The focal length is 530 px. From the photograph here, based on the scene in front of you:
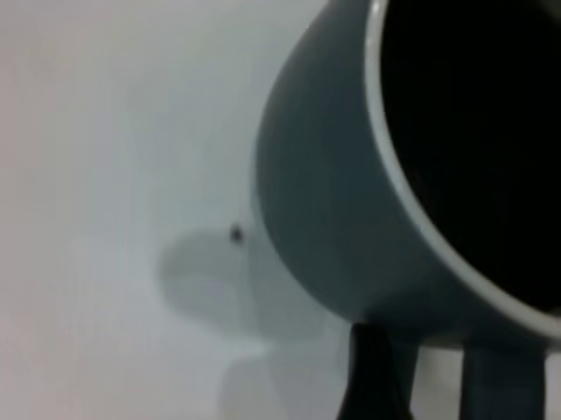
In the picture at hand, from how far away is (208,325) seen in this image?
0.548ft

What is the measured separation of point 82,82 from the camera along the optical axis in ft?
0.547

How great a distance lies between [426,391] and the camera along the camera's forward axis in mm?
183

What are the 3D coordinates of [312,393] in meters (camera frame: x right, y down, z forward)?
(0.012, 0.057, 0.171)

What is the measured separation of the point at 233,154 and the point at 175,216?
0.091 ft

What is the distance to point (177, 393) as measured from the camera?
164 millimetres

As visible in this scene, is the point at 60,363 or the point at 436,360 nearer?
the point at 60,363

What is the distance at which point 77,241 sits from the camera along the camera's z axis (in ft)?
0.532

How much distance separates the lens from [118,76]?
0.169 metres

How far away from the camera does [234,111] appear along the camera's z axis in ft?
0.576

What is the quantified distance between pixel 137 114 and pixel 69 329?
2.71 inches

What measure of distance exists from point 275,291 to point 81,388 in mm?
64

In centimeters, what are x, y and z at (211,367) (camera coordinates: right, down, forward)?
(-2.0, 4.8, 16.6)

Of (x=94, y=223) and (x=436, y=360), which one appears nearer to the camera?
(x=94, y=223)

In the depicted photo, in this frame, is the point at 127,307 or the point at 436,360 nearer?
the point at 127,307

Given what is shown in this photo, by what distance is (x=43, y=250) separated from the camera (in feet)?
0.526

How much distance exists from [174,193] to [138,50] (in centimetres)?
4.7

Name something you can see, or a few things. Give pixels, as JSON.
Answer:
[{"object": "cup", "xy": [342, 220]}]
